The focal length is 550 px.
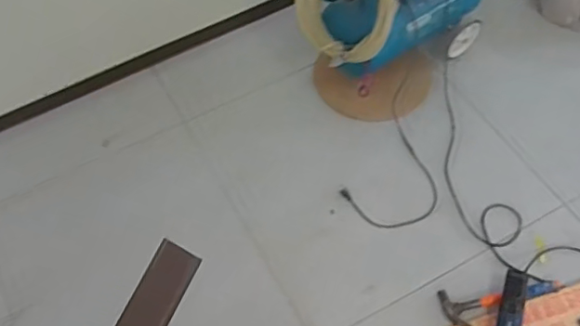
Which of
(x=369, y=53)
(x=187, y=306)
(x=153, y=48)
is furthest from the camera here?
(x=153, y=48)

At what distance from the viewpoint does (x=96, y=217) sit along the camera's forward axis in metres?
1.588

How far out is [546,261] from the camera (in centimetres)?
148.2

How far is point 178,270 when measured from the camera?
62.2cm

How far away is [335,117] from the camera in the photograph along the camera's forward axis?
1787 millimetres

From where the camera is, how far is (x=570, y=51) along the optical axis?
2043 millimetres

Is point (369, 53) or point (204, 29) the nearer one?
point (369, 53)

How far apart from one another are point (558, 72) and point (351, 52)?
3.143 feet

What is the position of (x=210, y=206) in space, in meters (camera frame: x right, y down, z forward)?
(-0.225, 0.124, 1.556)

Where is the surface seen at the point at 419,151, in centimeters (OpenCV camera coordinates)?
(39.3, -3.3, 170.1)

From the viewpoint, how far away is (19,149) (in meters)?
1.733

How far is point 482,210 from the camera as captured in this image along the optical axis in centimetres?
159.0

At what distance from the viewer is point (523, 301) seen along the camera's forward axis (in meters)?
1.376

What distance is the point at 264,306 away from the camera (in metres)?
1.420

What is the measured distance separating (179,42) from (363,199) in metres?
0.903

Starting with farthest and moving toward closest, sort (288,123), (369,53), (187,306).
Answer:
(288,123)
(369,53)
(187,306)

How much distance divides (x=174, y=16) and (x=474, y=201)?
1.167 metres

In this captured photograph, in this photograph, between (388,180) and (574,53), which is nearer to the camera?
(388,180)

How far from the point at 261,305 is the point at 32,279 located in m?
0.656

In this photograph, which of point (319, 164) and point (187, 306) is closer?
point (187, 306)

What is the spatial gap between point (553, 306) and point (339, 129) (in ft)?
2.533

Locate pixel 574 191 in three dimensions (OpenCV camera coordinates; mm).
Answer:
(814, 84, 1608)

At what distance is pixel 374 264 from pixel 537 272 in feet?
1.396
